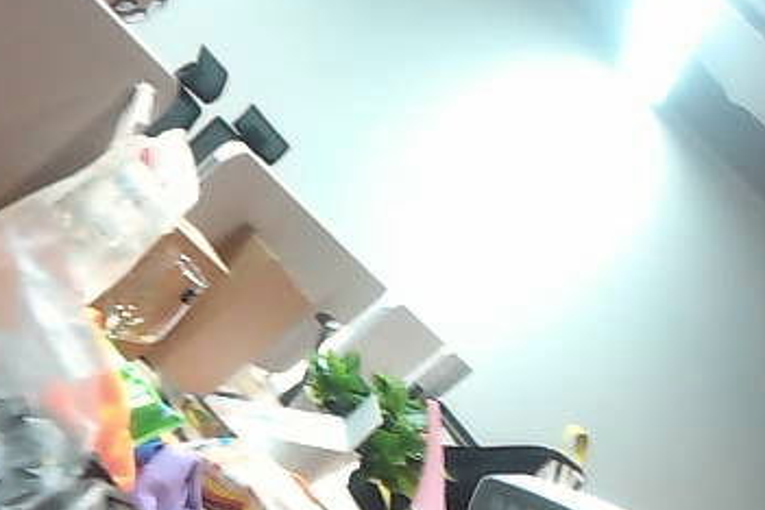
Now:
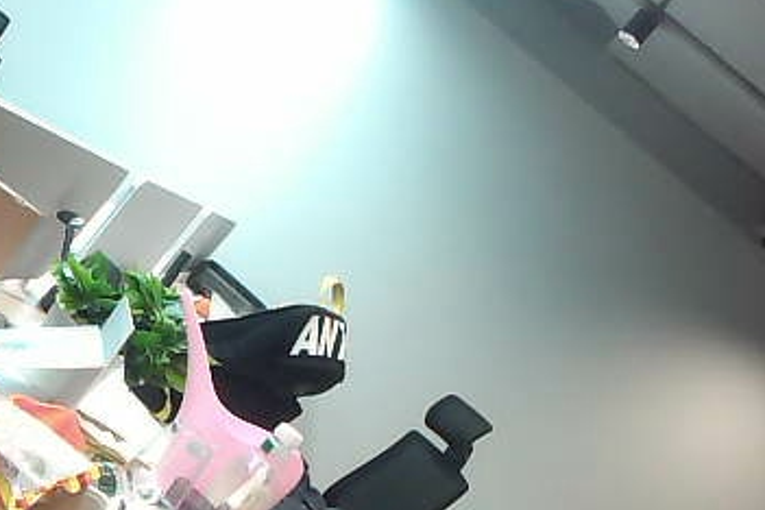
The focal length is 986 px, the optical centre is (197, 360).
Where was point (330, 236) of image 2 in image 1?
[569, 402]
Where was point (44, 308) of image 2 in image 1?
[284, 401]
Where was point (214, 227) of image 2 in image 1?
[451, 368]
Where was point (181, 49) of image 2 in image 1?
[448, 196]
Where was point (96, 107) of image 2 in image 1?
[354, 238]
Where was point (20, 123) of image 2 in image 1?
[309, 221]
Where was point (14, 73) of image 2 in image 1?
hidden
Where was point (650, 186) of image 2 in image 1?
out of view
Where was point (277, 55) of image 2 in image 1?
[544, 215]
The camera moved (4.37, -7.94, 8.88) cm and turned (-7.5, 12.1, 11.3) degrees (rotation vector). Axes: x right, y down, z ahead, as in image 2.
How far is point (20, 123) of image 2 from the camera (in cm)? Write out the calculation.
Same point in image 1: (309, 221)
Lens distortion: small
Without the rotation = (309, 221) rotated by (7.5, -12.1, -11.3) degrees = (58, 87)
Disparity in x = 58 − 20 = 38 px
Pixels from centre = 58 − 197 = -139 px
Depth = (focal length × move right − pixels from centre × move ahead) ÷ disparity = (986 × 4.37 − (-139) × 8.88) ÷ 38 = (4308.82 − (-1234.32)) ÷ 38 = 5543.14 ÷ 38 = 145.9 cm
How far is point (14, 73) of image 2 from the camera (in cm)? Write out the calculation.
Same point in image 1: hidden, so can't triangulate
Depth ≈ 501.7 cm
